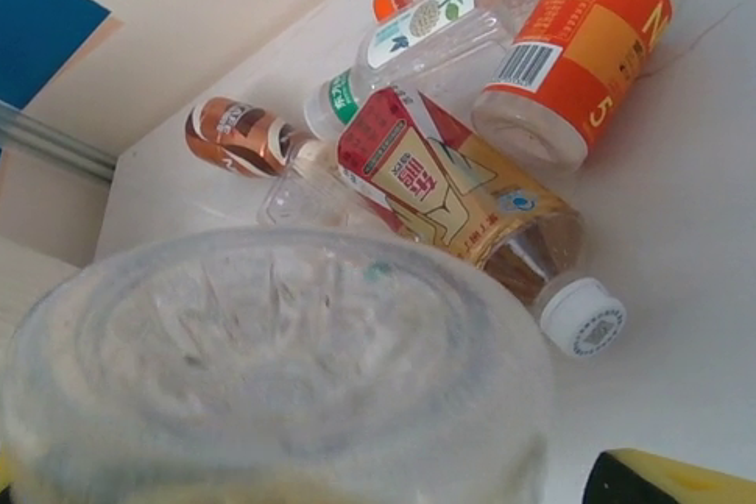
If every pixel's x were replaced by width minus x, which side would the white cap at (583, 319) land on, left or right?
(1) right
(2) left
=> 2
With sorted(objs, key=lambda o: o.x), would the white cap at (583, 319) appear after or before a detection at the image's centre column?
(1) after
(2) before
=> 1
